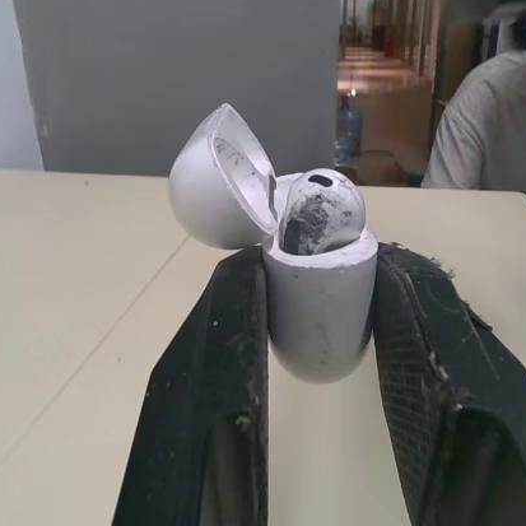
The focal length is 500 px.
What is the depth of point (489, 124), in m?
0.88
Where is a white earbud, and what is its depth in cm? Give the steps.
Pixel: (324, 219)
Opposite edges: (285, 212), (364, 212)
Apparent size = 364 - 285 = 79 px
Real size ≈ 1.4 cm
Depth = focal length · real size / apparent size = 500 · 1.4 / 79 = 8.9 cm
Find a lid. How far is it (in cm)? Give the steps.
Pixel: (222, 175)
Opposite edges: (191, 137), (256, 242)
Apparent size = √((256 - 191)² + (242 - 137)²) = 123 px
Real size ≈ 2.2 cm
Depth = focal length · real size / apparent size = 500 · 2.2 / 123 = 8.9 cm
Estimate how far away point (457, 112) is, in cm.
88.8
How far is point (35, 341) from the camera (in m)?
0.36
